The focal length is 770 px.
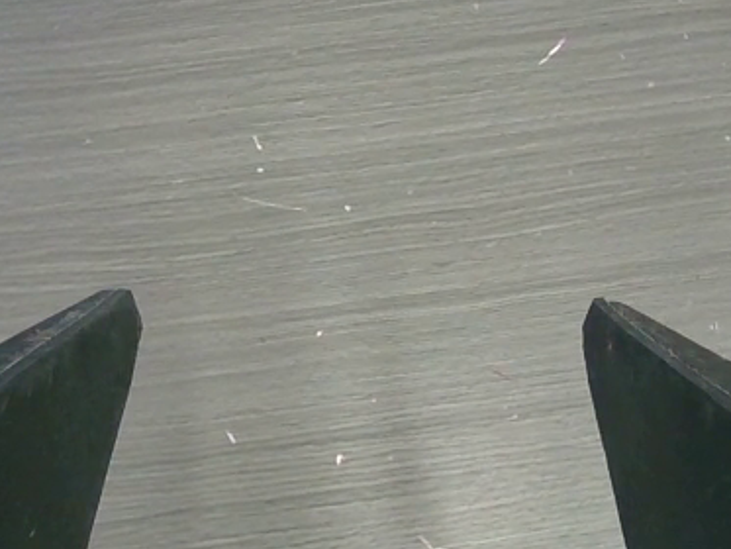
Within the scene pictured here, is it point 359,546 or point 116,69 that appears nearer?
point 359,546

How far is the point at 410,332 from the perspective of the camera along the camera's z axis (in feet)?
1.353

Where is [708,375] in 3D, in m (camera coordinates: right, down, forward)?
(0.046, 0.013, 0.103)

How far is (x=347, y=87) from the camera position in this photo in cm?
45.4

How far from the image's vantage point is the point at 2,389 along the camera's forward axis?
9.6cm

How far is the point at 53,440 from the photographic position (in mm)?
112

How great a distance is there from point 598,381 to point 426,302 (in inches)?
10.80

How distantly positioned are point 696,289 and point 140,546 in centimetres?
31.8

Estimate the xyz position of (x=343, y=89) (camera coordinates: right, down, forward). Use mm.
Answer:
(-13, -111, 453)

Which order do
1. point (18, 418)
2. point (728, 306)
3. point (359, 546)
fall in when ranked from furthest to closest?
point (728, 306) → point (359, 546) → point (18, 418)

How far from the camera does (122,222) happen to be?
17.08 inches

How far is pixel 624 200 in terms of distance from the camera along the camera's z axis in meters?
0.430

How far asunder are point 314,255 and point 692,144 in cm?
22.7

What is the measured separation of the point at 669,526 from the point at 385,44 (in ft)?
1.292

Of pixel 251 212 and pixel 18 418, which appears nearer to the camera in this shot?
pixel 18 418

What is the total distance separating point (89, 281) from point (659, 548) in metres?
0.369

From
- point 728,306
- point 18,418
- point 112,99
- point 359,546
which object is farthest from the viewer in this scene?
point 112,99

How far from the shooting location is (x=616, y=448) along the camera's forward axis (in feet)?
0.437

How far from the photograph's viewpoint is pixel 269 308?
418 millimetres

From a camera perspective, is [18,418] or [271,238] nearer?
[18,418]

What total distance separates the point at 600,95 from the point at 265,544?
310 mm

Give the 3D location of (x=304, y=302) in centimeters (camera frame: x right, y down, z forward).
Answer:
(-3.3, 1.5, 41.8)

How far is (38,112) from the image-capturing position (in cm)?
45.4
